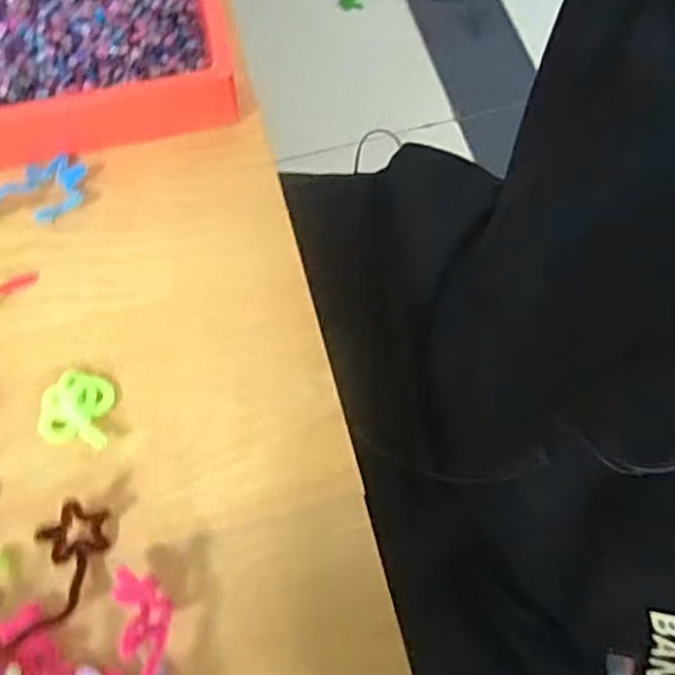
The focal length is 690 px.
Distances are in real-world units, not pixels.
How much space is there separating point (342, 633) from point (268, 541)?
0.201 ft

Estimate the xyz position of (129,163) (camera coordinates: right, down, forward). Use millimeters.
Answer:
(-149, -125, 469)

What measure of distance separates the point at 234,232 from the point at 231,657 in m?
0.25

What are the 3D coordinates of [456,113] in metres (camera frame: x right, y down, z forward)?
(0.257, -0.497, 1.465)

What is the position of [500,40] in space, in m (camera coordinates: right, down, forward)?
(0.341, -0.631, 1.397)

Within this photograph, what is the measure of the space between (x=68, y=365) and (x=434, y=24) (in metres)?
1.23

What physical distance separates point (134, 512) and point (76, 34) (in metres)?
0.34

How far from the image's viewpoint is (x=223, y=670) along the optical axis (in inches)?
15.39

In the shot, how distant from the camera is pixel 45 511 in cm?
40.2

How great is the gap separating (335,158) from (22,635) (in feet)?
3.97

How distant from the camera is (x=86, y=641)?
0.39m

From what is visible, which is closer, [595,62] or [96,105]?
[595,62]

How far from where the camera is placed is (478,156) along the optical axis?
4.900ft

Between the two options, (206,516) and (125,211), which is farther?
(125,211)

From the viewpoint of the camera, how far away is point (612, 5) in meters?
0.23

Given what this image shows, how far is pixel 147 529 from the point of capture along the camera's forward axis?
404mm

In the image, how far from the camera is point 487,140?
1477mm

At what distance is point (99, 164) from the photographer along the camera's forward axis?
0.47 metres

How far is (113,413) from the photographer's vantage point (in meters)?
0.42

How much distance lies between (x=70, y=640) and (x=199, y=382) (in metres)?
0.15

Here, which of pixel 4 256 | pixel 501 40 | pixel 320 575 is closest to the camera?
pixel 320 575

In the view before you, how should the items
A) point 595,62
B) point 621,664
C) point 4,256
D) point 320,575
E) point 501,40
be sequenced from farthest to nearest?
1. point 501,40
2. point 4,256
3. point 320,575
4. point 621,664
5. point 595,62

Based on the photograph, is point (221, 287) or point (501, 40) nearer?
point (221, 287)
